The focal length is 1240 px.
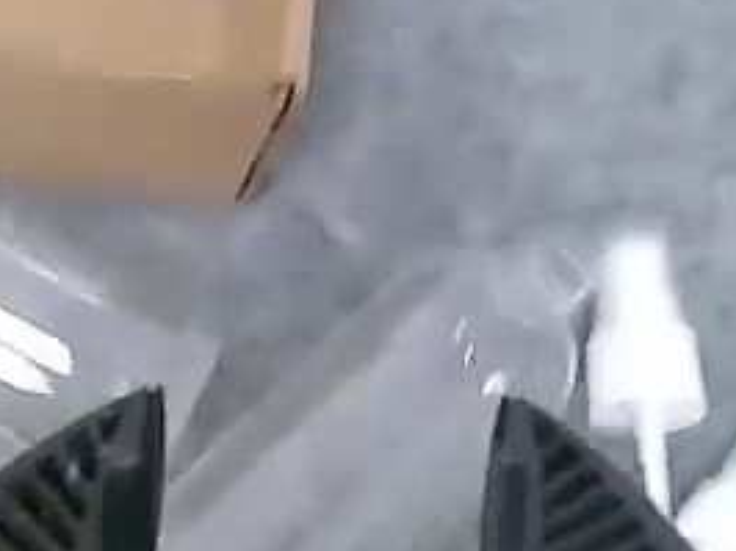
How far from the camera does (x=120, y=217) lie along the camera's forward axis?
262 millimetres

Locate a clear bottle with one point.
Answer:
(322, 510)

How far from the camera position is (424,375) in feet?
0.871

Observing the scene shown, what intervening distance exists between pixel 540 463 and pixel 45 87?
14.0 centimetres

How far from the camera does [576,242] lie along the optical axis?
29.0cm

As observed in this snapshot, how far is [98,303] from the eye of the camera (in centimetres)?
25.2

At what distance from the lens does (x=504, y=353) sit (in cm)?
27.2

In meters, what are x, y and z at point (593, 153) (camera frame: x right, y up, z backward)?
(0.054, 0.029, -0.303)

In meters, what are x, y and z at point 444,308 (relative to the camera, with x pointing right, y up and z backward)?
(0.017, -0.007, -0.274)

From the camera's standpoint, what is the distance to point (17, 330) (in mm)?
245

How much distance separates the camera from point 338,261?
271 mm

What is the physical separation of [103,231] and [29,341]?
2.9cm

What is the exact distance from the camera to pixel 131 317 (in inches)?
9.95

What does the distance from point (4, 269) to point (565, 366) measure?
4.77 inches

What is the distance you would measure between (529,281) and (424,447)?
49 millimetres
